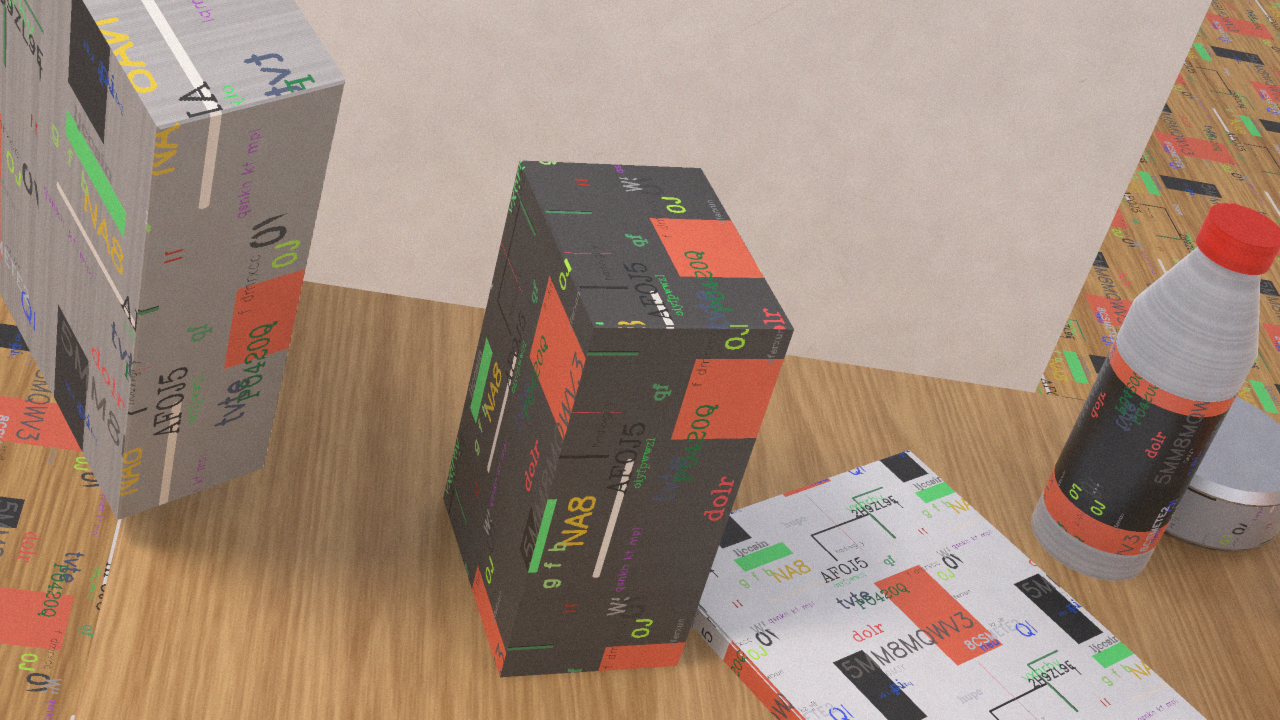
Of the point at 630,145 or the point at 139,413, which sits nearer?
the point at 139,413

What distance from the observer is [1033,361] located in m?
1.341

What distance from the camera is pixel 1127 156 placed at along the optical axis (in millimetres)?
1241

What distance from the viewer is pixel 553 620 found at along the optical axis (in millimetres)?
651

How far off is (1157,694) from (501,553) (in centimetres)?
26.5

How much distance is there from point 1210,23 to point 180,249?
316.3 centimetres

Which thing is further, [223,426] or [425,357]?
[425,357]

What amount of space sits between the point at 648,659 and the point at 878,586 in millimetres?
108

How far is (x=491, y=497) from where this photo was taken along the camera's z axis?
671 millimetres

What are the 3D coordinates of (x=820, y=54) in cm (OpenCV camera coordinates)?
(11.5, -19.4, 118.1)

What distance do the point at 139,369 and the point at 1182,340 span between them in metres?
0.392

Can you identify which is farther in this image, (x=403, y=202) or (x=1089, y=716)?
(x=403, y=202)

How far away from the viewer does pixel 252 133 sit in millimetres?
524

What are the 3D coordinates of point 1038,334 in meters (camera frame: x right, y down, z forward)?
(0.285, -0.018, 1.327)

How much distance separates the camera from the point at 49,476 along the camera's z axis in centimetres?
177.9

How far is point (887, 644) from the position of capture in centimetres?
70.8

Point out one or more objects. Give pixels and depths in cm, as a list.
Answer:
- box [608, 414]: 59.6 cm

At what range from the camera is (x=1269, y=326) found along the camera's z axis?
256.6 cm
